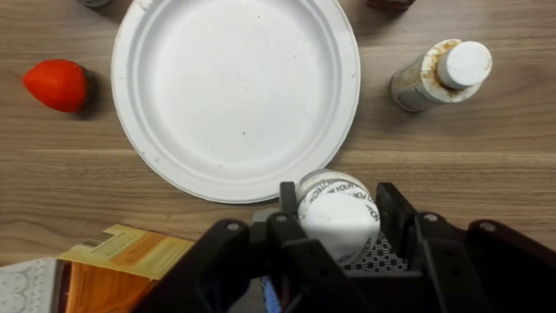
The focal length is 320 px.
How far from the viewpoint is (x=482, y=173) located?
28.7 cm

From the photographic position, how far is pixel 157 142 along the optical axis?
28.7 centimetres

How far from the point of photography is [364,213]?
147mm

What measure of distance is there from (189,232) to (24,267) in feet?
0.409

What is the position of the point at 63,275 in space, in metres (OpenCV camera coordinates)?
(-0.161, 0.087, 0.236)

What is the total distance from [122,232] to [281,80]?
0.202m

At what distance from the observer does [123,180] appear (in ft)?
1.016

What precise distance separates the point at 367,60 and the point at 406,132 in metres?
0.074

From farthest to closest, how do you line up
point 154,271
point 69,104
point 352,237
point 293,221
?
point 69,104
point 154,271
point 352,237
point 293,221

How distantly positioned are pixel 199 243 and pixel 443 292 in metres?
0.074

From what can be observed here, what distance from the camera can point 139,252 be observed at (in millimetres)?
264

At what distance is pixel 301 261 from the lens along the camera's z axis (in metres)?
0.093

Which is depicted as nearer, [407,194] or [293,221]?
[293,221]

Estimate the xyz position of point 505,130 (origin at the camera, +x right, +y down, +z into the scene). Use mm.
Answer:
(200, -25, 283)

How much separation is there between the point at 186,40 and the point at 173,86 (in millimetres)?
43

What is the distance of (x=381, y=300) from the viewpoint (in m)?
0.086

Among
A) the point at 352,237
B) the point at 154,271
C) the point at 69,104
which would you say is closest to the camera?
the point at 352,237

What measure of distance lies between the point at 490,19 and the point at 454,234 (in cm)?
25.0

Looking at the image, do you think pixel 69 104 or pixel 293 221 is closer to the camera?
pixel 293 221

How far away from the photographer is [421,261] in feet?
0.334

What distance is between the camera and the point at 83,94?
28.0cm

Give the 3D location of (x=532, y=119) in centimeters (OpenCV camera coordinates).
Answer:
(22.2, -3.4, 28.1)
